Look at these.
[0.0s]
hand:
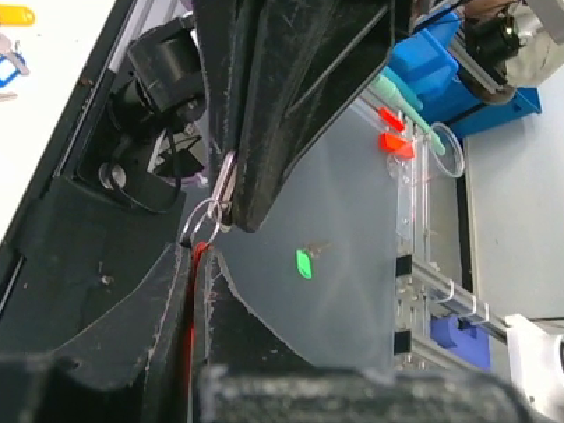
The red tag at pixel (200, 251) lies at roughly 14 cm from the camera.
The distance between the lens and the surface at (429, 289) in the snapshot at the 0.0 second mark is 87 cm.
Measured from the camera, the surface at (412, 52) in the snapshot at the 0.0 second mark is 104 cm away.
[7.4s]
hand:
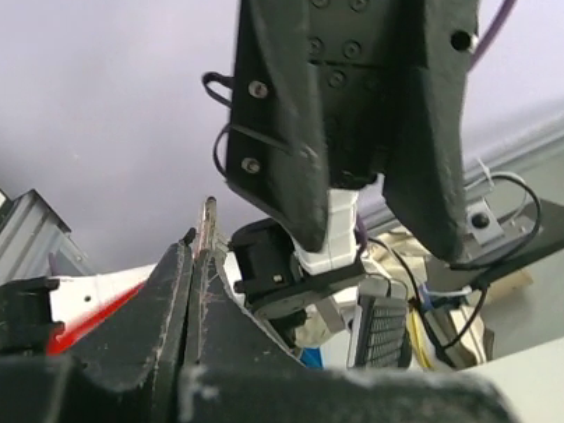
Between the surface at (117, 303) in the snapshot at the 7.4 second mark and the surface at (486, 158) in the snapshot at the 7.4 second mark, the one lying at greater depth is the surface at (486, 158) in the snapshot at the 7.4 second mark.
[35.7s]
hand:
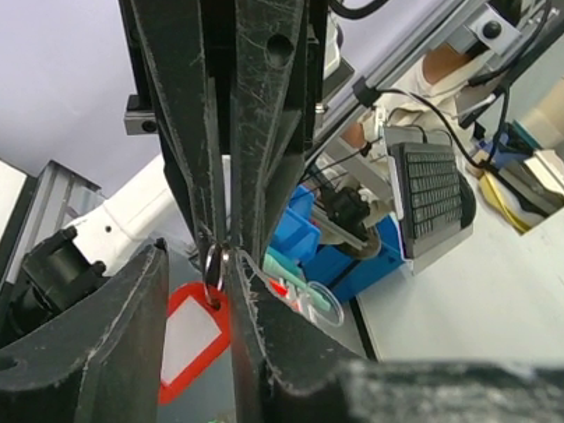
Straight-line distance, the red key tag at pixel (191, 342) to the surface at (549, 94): 312 cm.
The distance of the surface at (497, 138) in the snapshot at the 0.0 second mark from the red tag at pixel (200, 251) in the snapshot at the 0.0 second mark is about 293 cm.
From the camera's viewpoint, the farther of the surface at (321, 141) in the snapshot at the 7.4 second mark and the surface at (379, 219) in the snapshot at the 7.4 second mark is the surface at (379, 219) in the snapshot at the 7.4 second mark.
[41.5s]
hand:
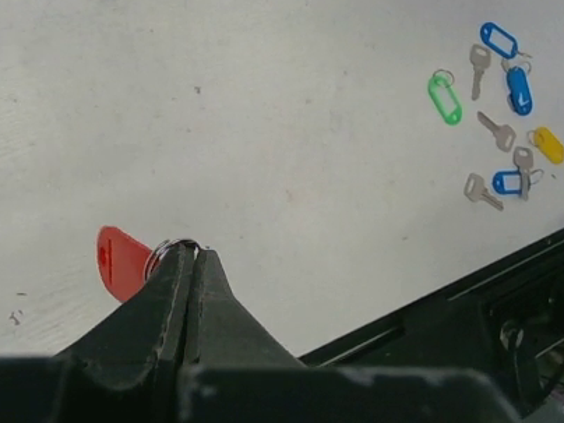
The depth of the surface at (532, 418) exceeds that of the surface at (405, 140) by 9 cm.
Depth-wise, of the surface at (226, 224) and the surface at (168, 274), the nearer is the surface at (168, 274).
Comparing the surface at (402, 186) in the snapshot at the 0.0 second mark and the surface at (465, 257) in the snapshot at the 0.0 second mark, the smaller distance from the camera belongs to the surface at (402, 186) in the snapshot at the 0.0 second mark.
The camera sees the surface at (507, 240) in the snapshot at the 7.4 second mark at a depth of 74 cm.
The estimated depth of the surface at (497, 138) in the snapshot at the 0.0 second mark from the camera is 283 cm.
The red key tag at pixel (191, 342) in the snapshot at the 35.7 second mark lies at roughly 16 cm from the camera.
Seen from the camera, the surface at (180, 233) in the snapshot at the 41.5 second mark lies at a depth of 39 cm.
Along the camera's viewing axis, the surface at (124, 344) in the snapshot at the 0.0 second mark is 8 cm out.
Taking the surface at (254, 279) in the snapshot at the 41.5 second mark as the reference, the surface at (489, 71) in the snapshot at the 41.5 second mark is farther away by 12 cm.
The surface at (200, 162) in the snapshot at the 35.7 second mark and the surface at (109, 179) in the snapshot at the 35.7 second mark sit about 75 cm from each other.
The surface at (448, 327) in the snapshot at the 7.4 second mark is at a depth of 277 cm.
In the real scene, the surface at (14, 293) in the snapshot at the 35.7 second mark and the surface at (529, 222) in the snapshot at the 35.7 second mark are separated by 245 cm, point to point.
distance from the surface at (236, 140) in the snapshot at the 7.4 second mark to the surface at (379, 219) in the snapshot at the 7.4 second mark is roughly 62 cm
